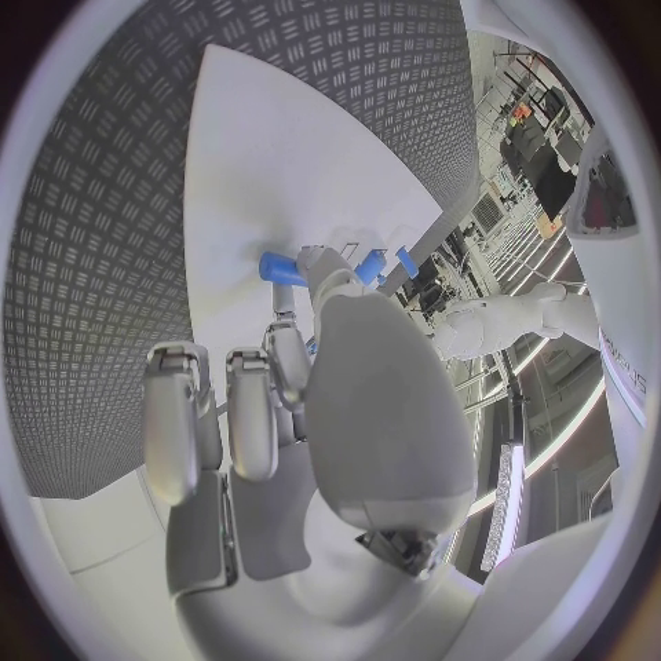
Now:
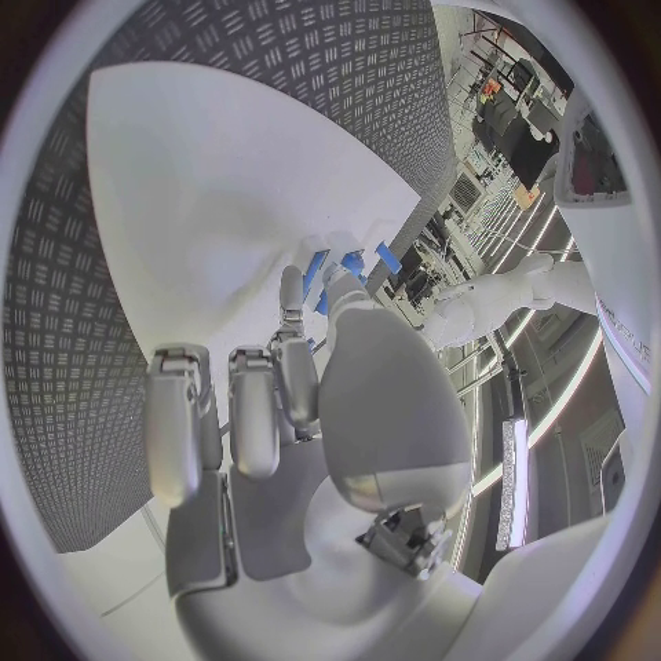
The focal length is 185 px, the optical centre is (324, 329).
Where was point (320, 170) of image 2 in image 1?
[360, 173]
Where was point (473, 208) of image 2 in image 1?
[494, 230]
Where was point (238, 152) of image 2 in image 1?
[303, 146]
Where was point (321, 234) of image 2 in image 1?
[353, 228]
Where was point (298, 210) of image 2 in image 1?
[338, 203]
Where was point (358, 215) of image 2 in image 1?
[385, 217]
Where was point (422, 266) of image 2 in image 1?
[437, 279]
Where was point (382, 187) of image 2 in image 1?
[408, 196]
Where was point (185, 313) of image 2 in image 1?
[232, 271]
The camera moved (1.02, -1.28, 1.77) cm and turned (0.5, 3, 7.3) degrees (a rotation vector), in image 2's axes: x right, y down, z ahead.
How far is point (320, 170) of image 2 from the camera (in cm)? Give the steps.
In image 1: (360, 173)
Lens distortion: too large to triangulate
Depth by eye ≈ 8.9 cm
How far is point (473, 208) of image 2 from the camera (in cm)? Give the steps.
In image 1: (494, 230)
Lens distortion: too large to triangulate
Depth by eye ≈ 175.5 cm
